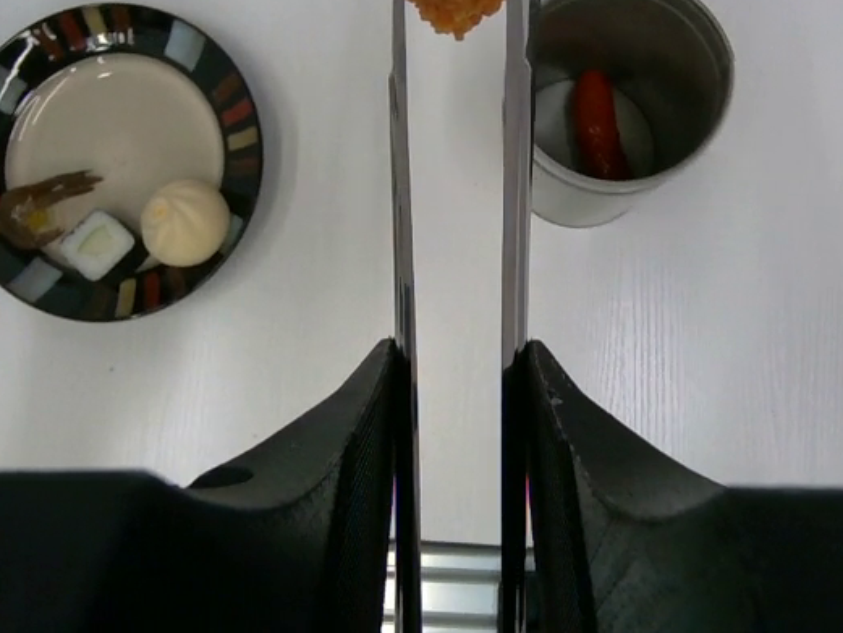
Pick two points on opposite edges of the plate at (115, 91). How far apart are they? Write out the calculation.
Real span ~ 22.1 cm
Opposite edges: (110, 4), (110, 319)
Span in pixels = 319 - 4 = 315 px
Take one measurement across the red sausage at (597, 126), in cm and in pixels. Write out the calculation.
Real span ~ 2.6 cm
Opposite edges: (576, 132), (615, 123)
Span in pixels = sqrt((615 - 576)**2 + (132 - 123)**2) = 40 px
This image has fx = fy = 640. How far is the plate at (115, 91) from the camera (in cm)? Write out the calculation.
Depth = focal length * real span / span in pixels = 640 * 22.1 / 315 = 44.9 cm
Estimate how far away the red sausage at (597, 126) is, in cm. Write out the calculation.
Depth = focal length * real span / span in pixels = 640 * 2.6 / 40 = 41.6 cm
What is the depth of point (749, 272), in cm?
43.8
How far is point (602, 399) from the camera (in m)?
0.437
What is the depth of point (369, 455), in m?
0.084
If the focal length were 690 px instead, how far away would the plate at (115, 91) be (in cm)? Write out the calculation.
Depth = focal length * real span / span in pixels = 690 * 22.1 / 315 = 48.4 cm
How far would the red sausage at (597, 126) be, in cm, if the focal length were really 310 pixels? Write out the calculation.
Depth = focal length * real span / span in pixels = 310 * 2.6 / 40 = 20.1 cm
